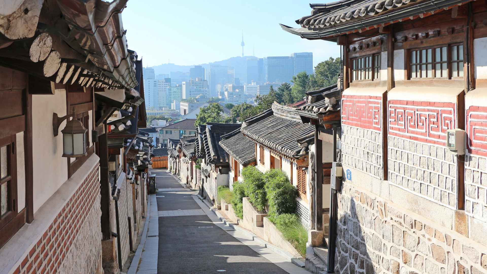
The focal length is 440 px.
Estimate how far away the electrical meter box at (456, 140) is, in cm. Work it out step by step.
Opposite edges: (457, 128), (457, 154)
True size ≈ 34.9 cm
Size in the image = 154 - 128 = 26 px
Distance from the camera = focal length × true size / size in the image = 440 × 34.9 / 26 = 590.6 cm
